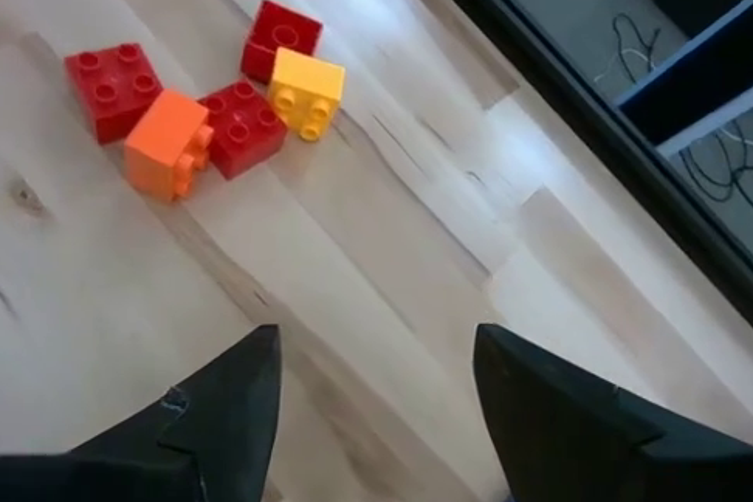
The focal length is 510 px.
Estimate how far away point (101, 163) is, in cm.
21.3
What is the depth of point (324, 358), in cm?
21.5
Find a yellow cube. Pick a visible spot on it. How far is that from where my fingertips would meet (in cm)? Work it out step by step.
Where the fingertips would meet: at (391, 350), depth: about 10.9 cm
Yellow cube: at (307, 79), depth: about 22.3 cm
Ahead = object depth - fingertip depth = 22.3 - 10.9 = 11.4 cm
Right of the fingertips: about -2.6 cm
Down from the fingertips: about -10.0 cm
Total distance = sqrt(ahead^2 + right^2 + down^2) = sqrt(11.4^2 + (-2.6)^2 + (-10.0)^2) = 15.4 cm
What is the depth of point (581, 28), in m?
1.827
